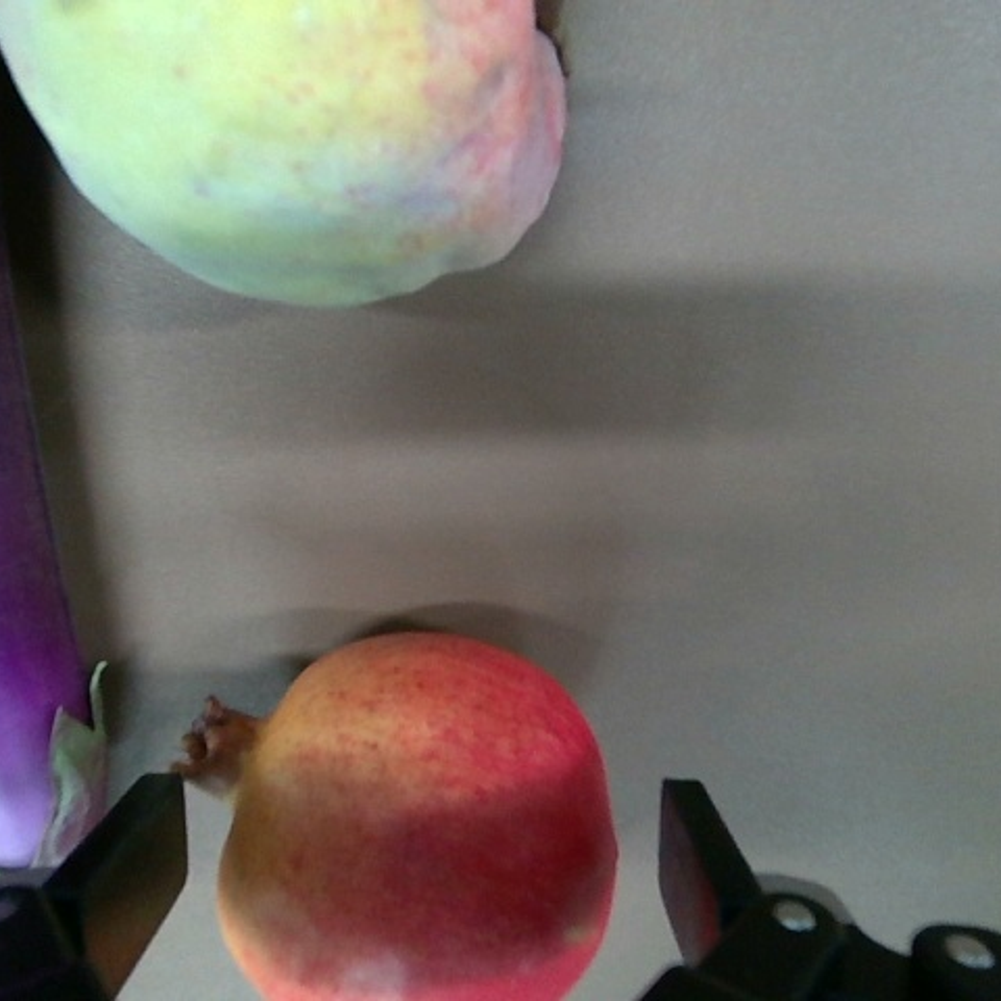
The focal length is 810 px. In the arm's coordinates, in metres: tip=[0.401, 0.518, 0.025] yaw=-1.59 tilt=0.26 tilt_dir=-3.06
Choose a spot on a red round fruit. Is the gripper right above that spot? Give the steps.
Red round fruit: at (416, 835)
Where the gripper would land: (429, 797)
Error right in the image ≈ -0.001 m
Error up in the image ≈ 0.020 m, after correcting for the viewing angle (in raw pixels, the point is below the landing spot)
Image right, in the arm's axes = (cos(yaw), sin(yaw)) = (cos(-1.59), sin(-1.59)) = (-0.019, -1.000)
Image up, in the arm's axes = (-sin(yaw), cos(yaw)) = (1.000, -0.019)
Move = error right · image right + error up · image up = -0.001 · (-0.019, -1.000) + 0.020 · (1.000, -0.019) = (0.020, 0.001) m
Goal = tip + move = (0.401, 0.518) + (0.020, 0.001) = (0.421, 0.519) m
Distance to move = √(0.020² + 0.001²) = 0.02002 m
Lined up (within 0.02 m)? 0.02002 ≥ 0.02, so no
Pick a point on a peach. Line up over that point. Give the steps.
Peach: at (278, 126)
Where the gripper would land: (429, 797)
Error right in the image ≈ -0.012 m
Error up in the image ≈ 0.122 m
Image right, in the arm's axes = (cos(yaw), sin(yaw)) = (cos(-1.59), sin(-1.59)) = (-0.019, -1.000)
Image up, in the arm's axes = (-sin(yaw), cos(yaw)) = (1.000, -0.019)
Move = error right · image right + error up · image up = -0.012 · (-0.019, -1.000) + 0.122 · (1.000, -0.019) = (0.122, 0.010) m
Goal = tip + move = (0.401, 0.518) + (0.122, 0.010) = (0.523, 0.528) m
Distance to move = √(0.122² + 0.010²) = 0.122 m
Lined up already (within 0.02 m)? 0.122 ≥ 0.02, so no
